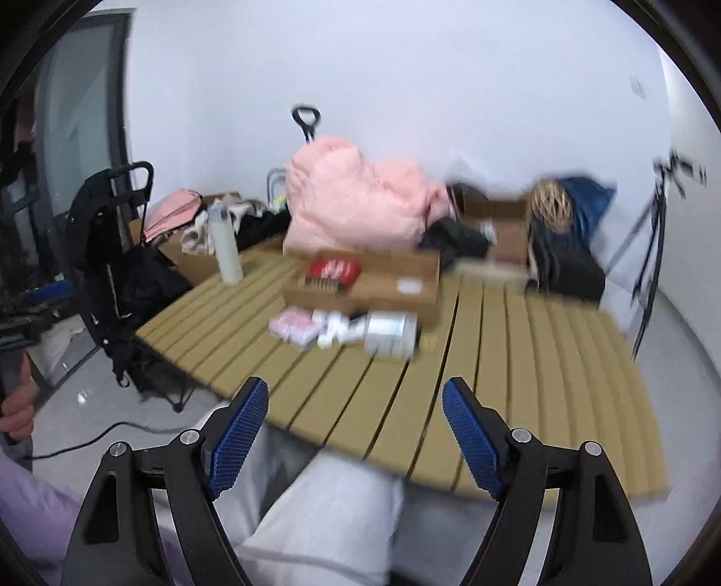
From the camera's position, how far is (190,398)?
961 millimetres

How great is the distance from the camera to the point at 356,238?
73.6cm

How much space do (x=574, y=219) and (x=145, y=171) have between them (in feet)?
7.617

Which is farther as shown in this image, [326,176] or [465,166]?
[465,166]

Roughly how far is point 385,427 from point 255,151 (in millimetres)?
1500

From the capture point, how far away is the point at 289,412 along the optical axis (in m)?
0.379

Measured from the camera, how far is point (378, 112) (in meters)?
0.986

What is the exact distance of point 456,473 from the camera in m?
0.281

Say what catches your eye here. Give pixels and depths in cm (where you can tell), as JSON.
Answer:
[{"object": "carton", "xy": [382, 288]}, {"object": "red box", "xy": [333, 270], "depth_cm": 67.6}, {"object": "white bottle", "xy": [224, 246], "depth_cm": 66.7}]

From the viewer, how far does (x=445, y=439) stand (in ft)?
1.068

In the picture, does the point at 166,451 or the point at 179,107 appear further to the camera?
the point at 179,107

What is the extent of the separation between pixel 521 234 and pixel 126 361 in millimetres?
1438

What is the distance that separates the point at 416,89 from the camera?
2.875 feet

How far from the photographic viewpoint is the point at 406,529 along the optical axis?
578mm

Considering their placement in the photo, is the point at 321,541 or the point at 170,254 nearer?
the point at 321,541

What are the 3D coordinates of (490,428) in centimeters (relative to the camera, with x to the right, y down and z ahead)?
(4.4, 4.0, 7.7)

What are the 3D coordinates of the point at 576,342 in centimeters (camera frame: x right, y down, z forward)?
(46.6, 7.8, 44.6)

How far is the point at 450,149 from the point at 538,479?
119.8 centimetres
